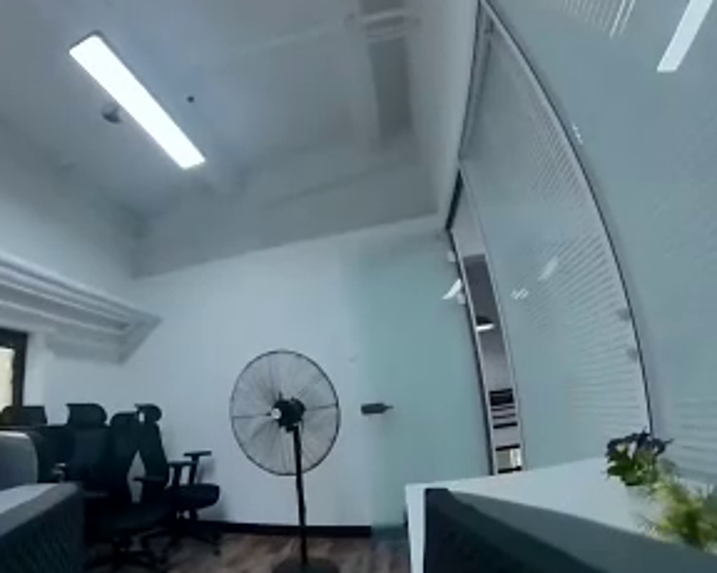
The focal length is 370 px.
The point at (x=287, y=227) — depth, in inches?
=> 130.5
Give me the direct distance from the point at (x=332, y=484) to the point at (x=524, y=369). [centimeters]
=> 168.8
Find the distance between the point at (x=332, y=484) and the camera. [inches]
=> 104.4
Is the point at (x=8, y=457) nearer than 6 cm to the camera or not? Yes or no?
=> no
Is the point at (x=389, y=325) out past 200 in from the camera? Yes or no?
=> no
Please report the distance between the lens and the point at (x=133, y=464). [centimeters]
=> 236.2
